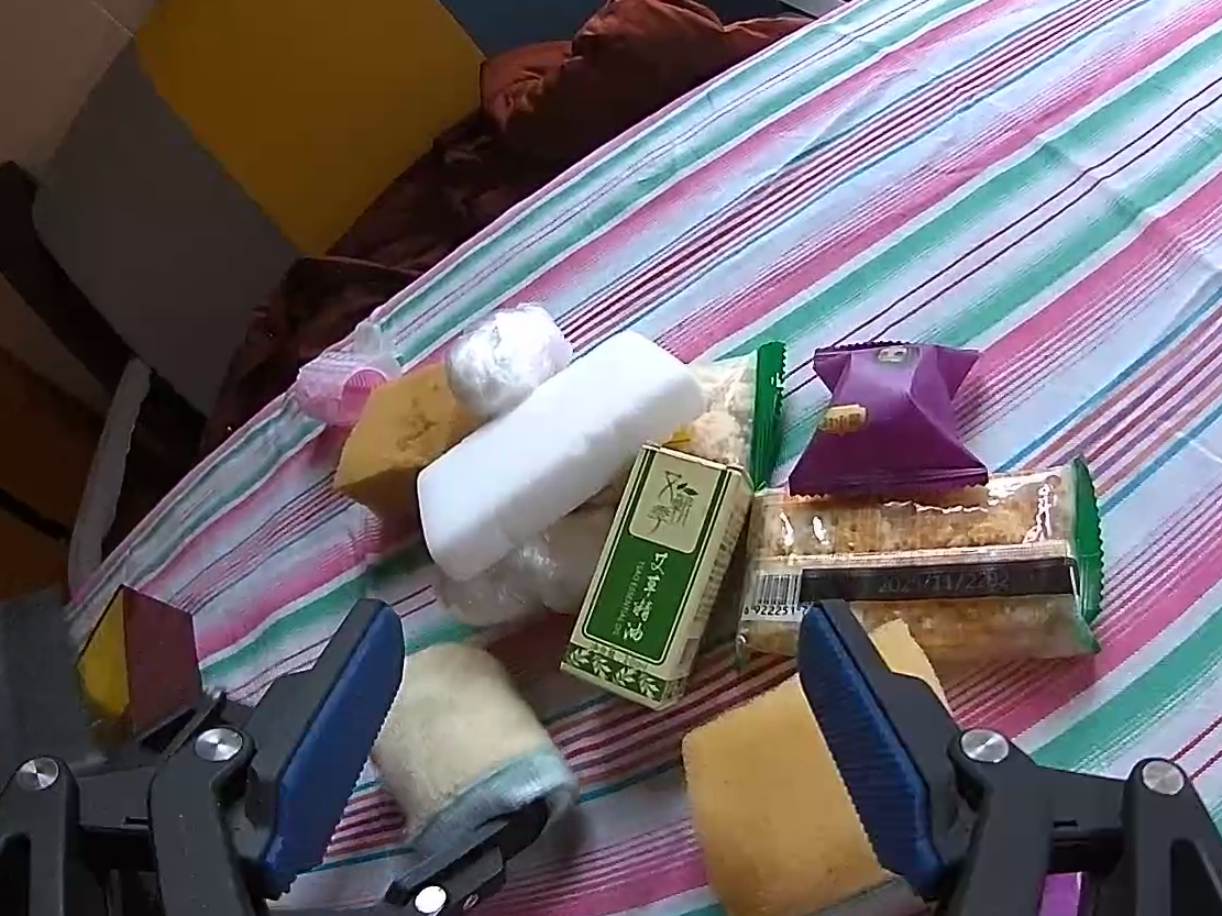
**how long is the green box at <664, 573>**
I make the green box at <664, 573> about 7.0 centimeters.

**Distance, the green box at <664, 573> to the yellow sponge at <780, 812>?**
Around 7.3 centimeters, point to point.

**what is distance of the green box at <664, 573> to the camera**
The depth is 18.2 centimeters.

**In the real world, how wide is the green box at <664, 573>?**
My estimate is 3.5 centimeters.

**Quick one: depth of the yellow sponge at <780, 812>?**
Looks like 13.1 centimeters.

